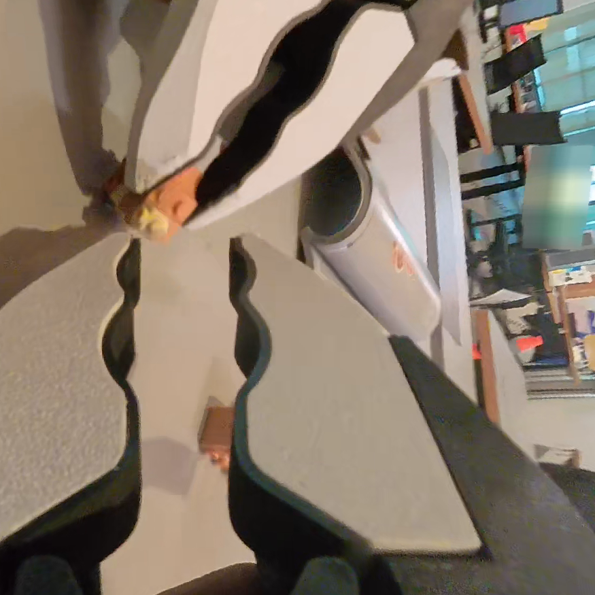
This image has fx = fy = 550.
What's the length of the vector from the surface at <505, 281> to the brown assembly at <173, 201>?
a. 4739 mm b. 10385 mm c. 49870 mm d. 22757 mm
a.
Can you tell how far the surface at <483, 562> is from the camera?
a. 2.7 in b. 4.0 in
a.
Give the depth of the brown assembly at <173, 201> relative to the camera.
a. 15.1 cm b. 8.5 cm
a.
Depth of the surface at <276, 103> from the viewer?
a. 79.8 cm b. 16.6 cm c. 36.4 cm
b.
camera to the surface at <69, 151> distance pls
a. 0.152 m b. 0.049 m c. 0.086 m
a.
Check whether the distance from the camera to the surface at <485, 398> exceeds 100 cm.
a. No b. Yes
b.
